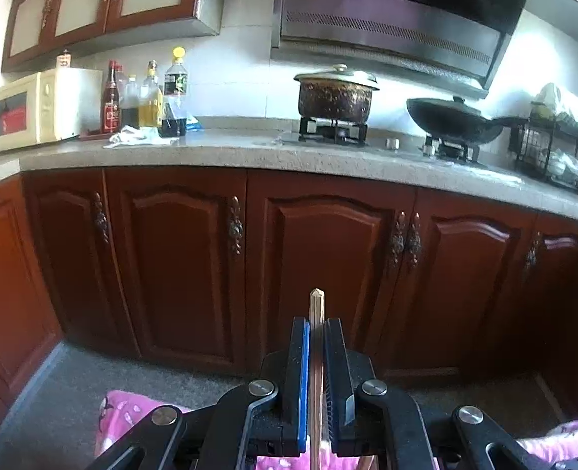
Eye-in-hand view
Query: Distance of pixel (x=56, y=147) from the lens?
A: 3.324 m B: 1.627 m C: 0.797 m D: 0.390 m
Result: C: 0.797 m
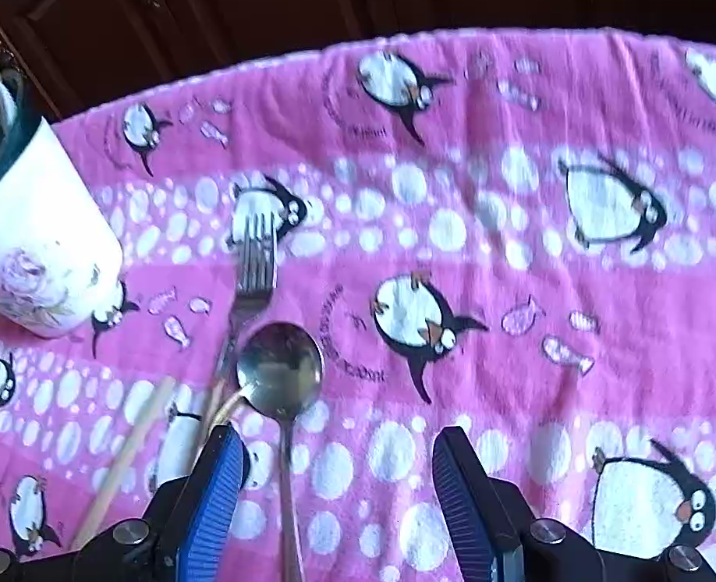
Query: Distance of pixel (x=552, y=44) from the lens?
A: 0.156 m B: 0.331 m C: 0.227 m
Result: C: 0.227 m
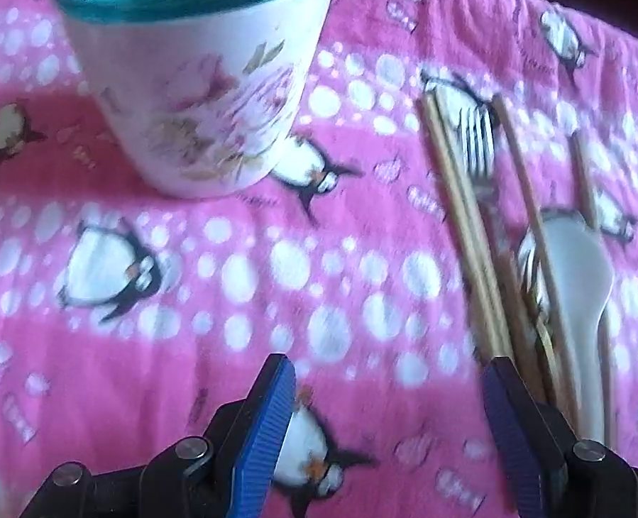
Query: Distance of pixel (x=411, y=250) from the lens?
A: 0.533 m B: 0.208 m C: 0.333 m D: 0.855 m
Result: B: 0.208 m
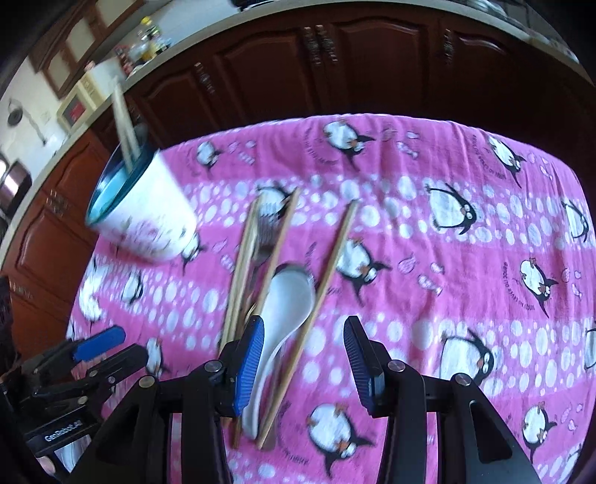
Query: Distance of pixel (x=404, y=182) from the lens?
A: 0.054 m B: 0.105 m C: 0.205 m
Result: C: 0.205 m
